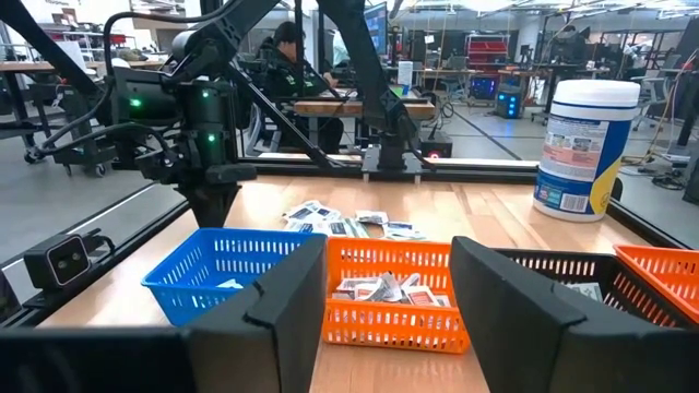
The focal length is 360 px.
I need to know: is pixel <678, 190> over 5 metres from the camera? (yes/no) no
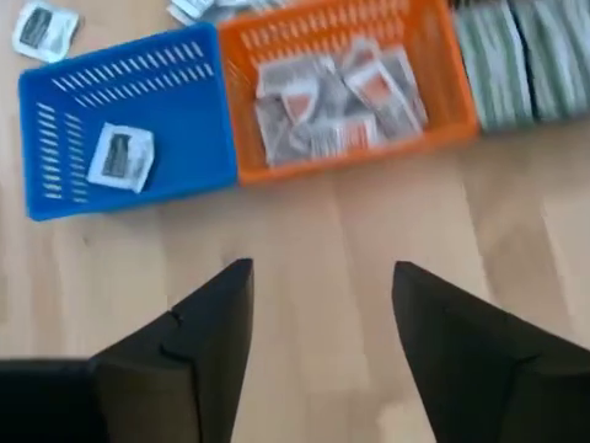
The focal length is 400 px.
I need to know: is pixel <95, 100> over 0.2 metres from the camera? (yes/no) yes
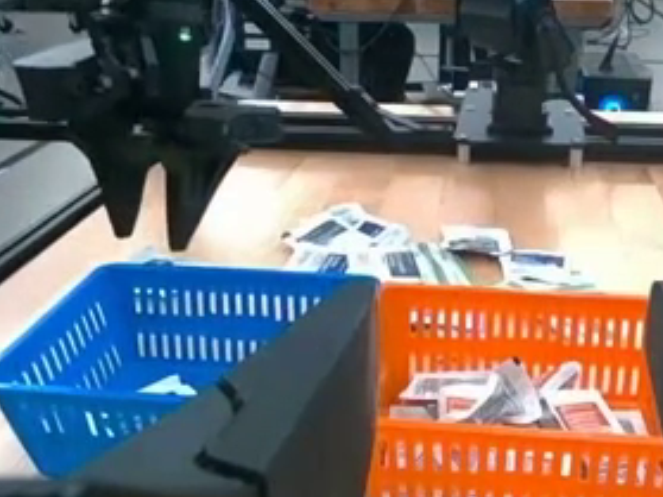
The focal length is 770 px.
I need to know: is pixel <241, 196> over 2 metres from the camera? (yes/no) no
